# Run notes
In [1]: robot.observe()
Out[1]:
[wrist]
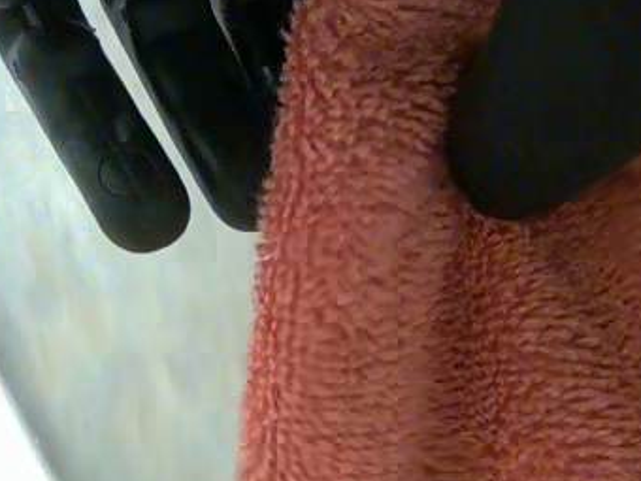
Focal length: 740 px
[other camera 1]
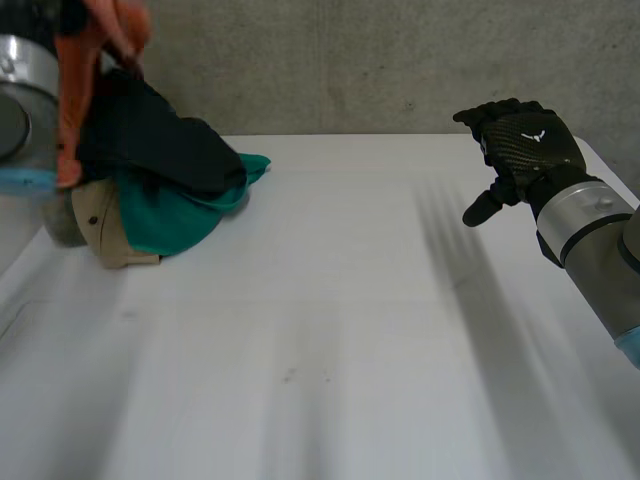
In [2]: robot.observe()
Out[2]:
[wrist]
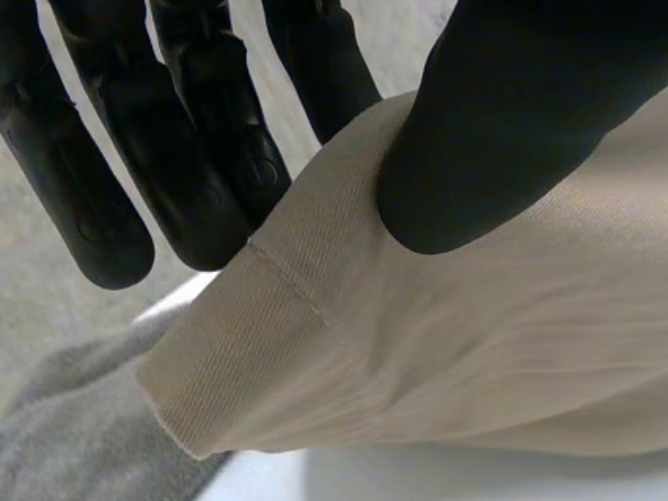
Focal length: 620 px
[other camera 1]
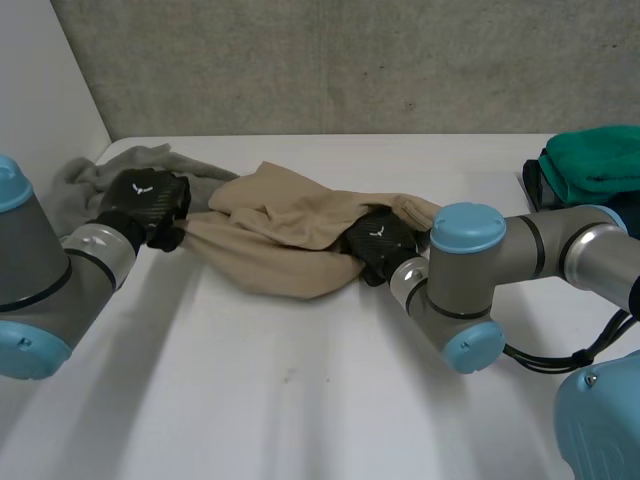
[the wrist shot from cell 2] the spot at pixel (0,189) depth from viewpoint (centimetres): 55
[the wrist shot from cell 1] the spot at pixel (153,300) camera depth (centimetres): 55
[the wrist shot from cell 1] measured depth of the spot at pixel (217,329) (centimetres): 53
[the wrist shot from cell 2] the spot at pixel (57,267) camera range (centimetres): 59
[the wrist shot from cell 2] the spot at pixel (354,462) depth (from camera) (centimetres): 27
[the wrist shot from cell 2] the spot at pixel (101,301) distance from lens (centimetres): 61
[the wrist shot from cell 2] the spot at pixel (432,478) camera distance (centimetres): 25
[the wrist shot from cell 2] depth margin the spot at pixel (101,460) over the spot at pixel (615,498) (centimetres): 9
